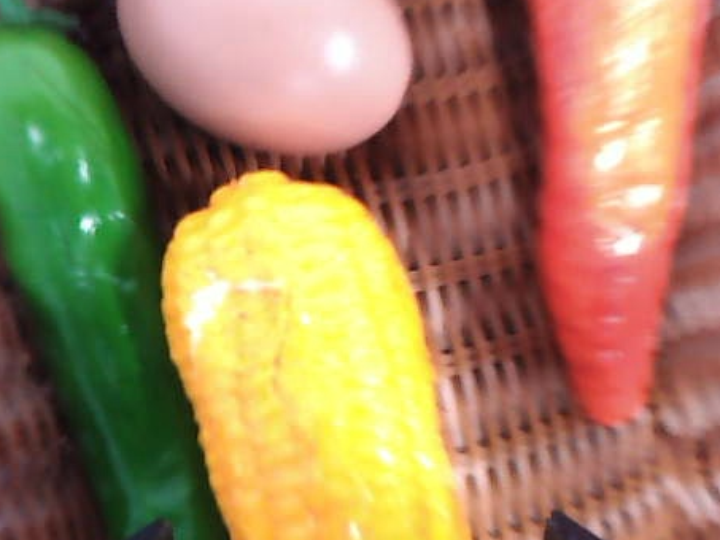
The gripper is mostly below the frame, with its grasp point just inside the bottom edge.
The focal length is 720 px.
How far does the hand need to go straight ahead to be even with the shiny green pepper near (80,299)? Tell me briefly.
Something like 0.03m.
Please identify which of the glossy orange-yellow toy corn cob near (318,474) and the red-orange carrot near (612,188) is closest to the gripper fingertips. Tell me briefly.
Nearer: the glossy orange-yellow toy corn cob
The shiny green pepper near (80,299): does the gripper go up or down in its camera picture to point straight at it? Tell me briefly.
Looks like up.
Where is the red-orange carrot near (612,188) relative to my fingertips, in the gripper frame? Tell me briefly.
It's 0.05m to the right, 0.05m up and 0.05m forward.
